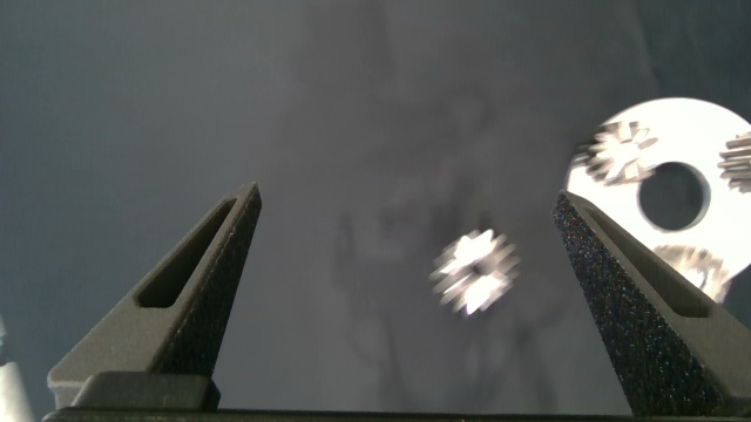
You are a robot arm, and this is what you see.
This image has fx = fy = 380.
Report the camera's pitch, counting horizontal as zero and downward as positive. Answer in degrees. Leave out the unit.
84
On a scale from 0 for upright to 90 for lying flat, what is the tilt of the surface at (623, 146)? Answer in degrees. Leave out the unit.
88
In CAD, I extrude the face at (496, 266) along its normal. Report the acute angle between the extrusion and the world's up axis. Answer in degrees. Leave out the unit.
1
